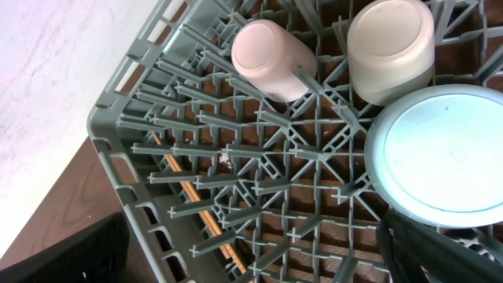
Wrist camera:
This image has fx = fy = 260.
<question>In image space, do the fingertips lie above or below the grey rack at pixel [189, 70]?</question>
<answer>Below</answer>
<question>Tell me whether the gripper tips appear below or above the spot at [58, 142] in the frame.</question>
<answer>Below</answer>
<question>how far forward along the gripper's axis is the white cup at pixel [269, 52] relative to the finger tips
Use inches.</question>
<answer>6.9</answer>
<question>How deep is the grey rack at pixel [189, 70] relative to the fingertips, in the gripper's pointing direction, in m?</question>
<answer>0.319</answer>
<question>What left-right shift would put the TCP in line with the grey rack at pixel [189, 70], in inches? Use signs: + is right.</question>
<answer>-3.6</answer>
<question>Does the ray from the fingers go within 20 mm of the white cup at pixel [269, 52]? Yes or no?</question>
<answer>No</answer>
